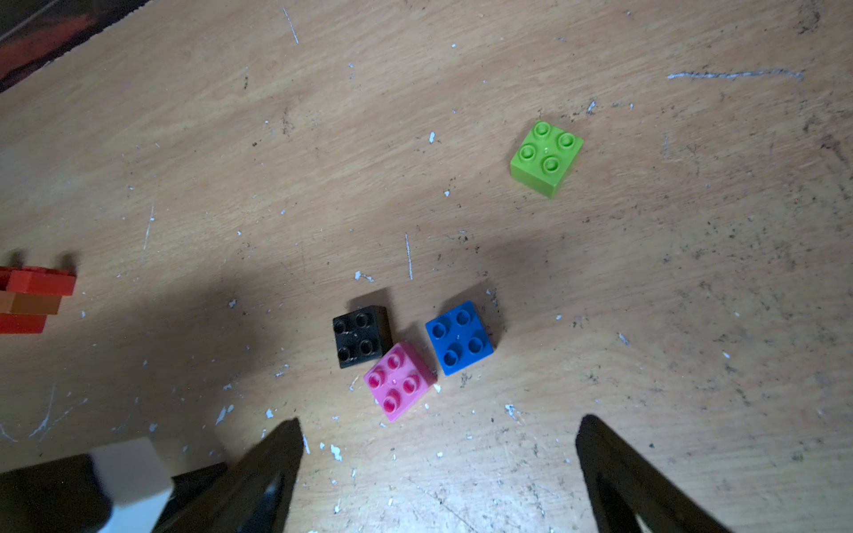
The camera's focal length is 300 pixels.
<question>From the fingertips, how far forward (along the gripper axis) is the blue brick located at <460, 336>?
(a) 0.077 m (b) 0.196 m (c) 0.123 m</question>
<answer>a</answer>
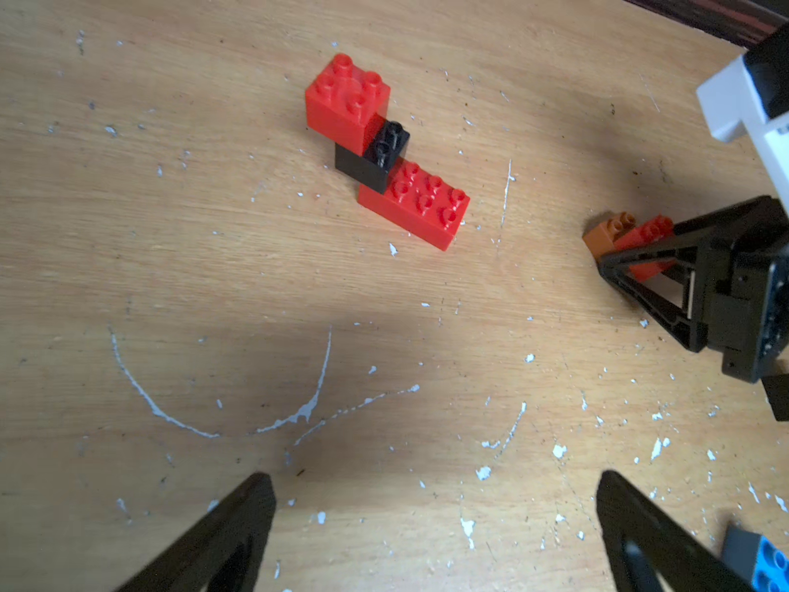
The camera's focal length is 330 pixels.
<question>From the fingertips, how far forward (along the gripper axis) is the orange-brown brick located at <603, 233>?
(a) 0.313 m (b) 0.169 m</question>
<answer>b</answer>
